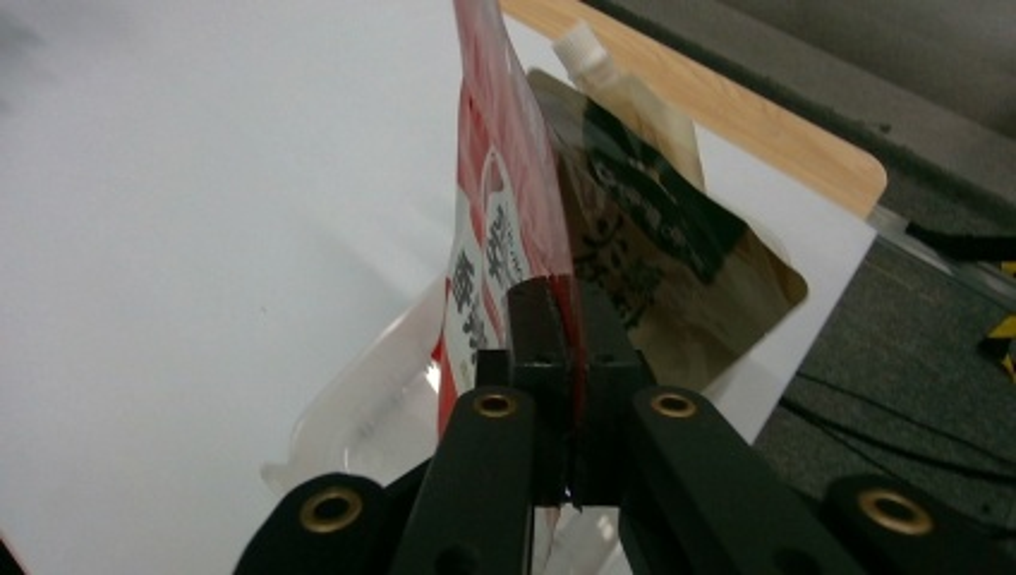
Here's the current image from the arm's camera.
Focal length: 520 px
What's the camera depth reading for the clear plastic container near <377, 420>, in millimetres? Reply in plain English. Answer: 296 millimeters from the camera.
